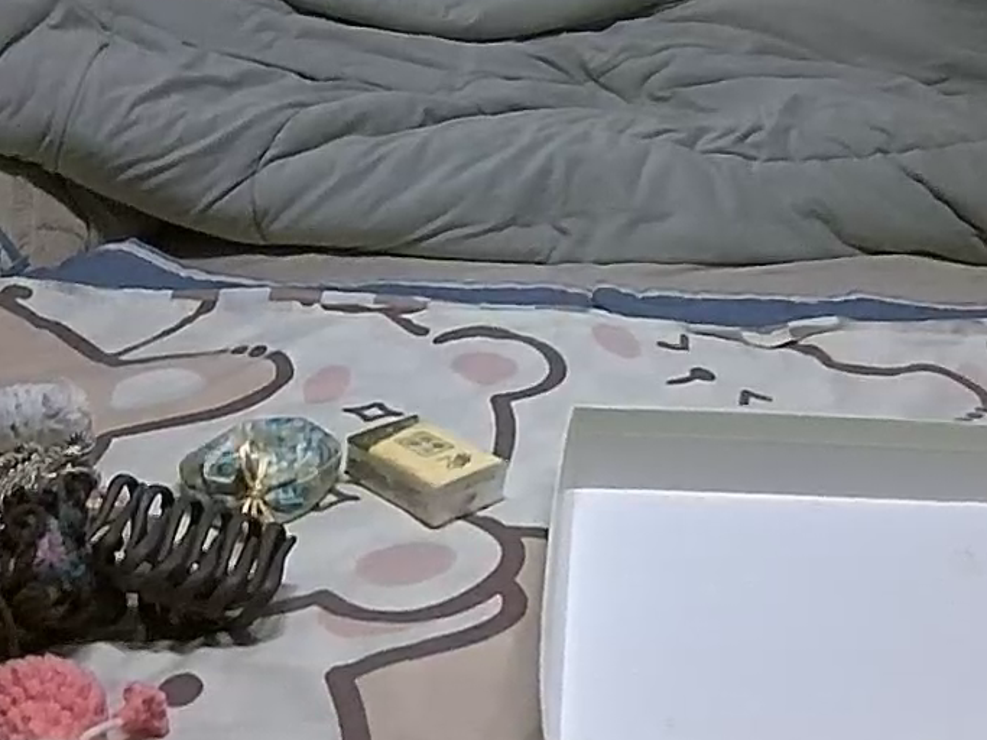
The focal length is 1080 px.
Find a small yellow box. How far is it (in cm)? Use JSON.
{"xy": [422, 467], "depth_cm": 55.9}
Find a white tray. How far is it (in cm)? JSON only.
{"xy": [783, 604], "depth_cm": 50.1}
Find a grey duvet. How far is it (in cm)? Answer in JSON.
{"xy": [246, 83], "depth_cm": 93.7}
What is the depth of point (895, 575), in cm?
52.2
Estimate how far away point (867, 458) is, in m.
0.578
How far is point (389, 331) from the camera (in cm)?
74.3
